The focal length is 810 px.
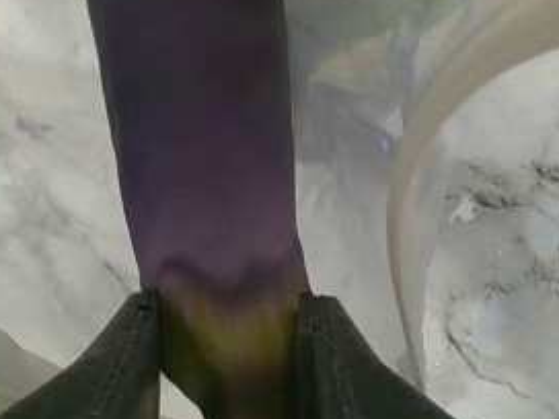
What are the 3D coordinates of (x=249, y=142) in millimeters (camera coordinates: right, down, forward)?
(-6, -13, 161)

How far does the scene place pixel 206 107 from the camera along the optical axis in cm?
16.1

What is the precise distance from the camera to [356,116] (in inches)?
9.85

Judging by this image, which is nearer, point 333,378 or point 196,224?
point 333,378

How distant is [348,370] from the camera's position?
102 mm

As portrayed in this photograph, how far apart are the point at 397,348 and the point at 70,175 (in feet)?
0.420

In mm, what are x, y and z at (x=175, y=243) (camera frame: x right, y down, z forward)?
(-20, 6, 152)

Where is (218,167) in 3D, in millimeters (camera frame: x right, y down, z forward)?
(-12, -8, 157)

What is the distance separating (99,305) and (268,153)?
14.7 centimetres

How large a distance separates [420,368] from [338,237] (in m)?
0.049

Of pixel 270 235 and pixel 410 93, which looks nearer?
pixel 270 235

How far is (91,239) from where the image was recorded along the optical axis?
0.286m

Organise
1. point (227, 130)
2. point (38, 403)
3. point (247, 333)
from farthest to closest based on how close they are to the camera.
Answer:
point (227, 130) > point (247, 333) > point (38, 403)

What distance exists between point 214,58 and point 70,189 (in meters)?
0.138

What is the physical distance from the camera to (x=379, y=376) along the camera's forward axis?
3.97 inches

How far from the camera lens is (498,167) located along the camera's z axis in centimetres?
23.9

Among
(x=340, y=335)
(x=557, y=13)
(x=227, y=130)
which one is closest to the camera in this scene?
(x=340, y=335)

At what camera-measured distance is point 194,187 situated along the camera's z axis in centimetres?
15.6

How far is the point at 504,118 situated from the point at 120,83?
12.1cm

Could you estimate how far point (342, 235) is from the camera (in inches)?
10.11

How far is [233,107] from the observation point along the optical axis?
0.533 feet

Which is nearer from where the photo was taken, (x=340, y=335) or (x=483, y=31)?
(x=340, y=335)

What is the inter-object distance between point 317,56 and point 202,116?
3.93 inches
